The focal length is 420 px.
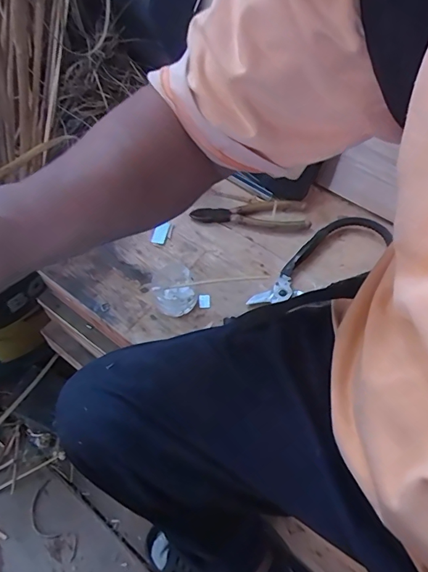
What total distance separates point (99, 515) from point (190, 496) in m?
0.405

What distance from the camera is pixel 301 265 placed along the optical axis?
57.0 cm

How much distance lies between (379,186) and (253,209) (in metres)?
0.197

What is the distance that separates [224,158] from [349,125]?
0.302 ft

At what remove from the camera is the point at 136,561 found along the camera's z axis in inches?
25.28

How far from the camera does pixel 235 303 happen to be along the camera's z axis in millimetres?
542

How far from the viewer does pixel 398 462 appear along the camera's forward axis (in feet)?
0.800

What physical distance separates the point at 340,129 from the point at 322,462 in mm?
266

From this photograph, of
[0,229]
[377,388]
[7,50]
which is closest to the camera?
[0,229]

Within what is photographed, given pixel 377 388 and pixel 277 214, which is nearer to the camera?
pixel 377 388

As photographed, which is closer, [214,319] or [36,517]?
[214,319]

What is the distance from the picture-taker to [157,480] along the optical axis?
14.56 inches

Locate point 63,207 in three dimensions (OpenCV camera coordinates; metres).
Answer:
(-0.079, -0.041, 0.222)

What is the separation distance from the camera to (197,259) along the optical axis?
577 millimetres

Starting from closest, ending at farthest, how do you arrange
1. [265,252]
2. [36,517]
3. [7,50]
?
[7,50], [265,252], [36,517]

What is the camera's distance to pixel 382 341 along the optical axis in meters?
0.279

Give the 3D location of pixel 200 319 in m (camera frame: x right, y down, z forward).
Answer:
(-0.016, 0.042, 0.526)

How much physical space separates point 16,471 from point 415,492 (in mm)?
679

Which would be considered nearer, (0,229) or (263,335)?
(0,229)

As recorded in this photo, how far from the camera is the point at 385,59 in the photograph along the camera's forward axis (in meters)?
0.230

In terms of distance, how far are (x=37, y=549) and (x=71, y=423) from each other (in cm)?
41.9

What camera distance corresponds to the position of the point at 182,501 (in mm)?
371

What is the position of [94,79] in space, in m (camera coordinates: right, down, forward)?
(-0.351, -0.606, 1.247)
